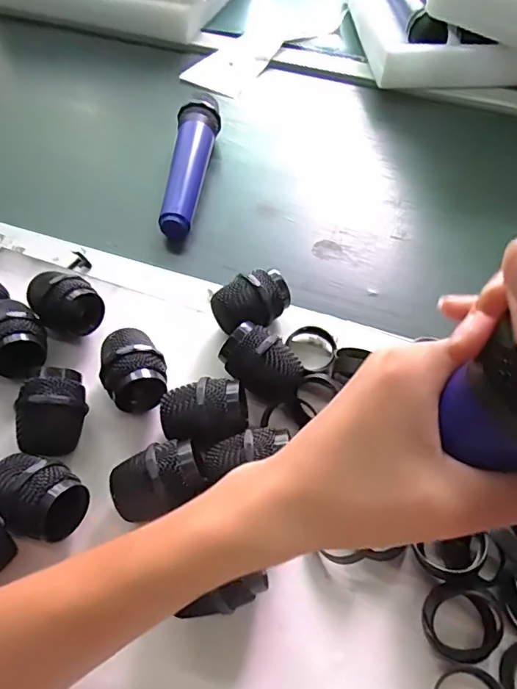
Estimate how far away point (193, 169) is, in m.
0.516
